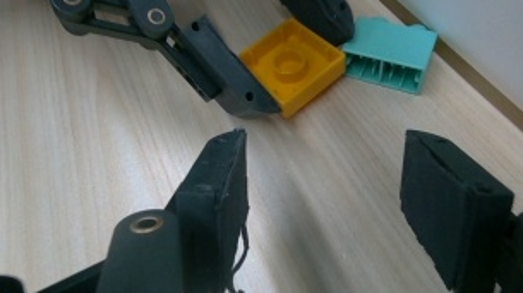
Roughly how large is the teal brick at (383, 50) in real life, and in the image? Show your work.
Actual span: about 3.1 cm
Endpoints: (349, 41), (430, 63)
Span in the image = sqrt((430 - 349)^2 + (63 - 41)^2) = 84 px
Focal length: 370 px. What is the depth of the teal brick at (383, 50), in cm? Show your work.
Distance = focal length * actual span / span in the image = 370 * 3.1 / 84 = 13.7 cm
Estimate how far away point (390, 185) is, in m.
0.126
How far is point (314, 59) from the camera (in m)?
0.150
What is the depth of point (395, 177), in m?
0.128
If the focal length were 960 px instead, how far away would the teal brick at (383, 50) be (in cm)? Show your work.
Distance = focal length * actual span / span in the image = 960 * 3.1 / 84 = 35.4 cm
